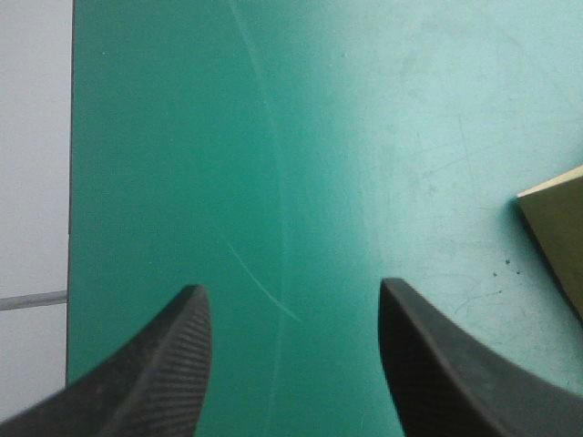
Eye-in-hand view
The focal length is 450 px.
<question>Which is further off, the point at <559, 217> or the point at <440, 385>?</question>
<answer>Between the point at <559, 217> and the point at <440, 385>, the object deeper in the scene is the point at <559, 217>.</answer>
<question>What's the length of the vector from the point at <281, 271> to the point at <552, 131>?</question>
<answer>Between the point at <281, 271> and the point at <552, 131>, the distance is 24.2 centimeters.</answer>
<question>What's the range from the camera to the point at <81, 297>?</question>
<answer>The camera is separated from the point at <81, 297> by 39.7 centimeters.</answer>
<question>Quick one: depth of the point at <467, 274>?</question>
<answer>The point at <467, 274> sits 35.0 centimeters from the camera.</answer>
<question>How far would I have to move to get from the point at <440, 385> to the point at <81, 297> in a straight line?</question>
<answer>Between the point at <440, 385> and the point at <81, 297>, the distance is 38.5 centimeters.</answer>
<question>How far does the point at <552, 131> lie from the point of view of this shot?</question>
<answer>Looking through the camera, the point at <552, 131> is about 35.7 centimeters away.</answer>
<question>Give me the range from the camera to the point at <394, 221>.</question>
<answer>Looking through the camera, the point at <394, 221> is about 36.5 centimeters away.</answer>
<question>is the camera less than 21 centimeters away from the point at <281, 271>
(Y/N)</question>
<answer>N.</answer>
